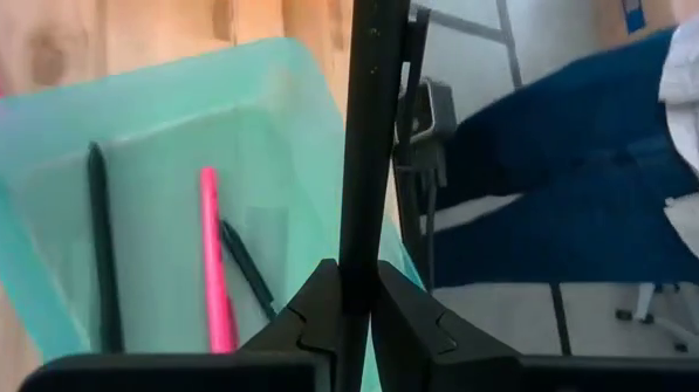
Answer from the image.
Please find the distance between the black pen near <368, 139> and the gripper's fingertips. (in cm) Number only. 4.7
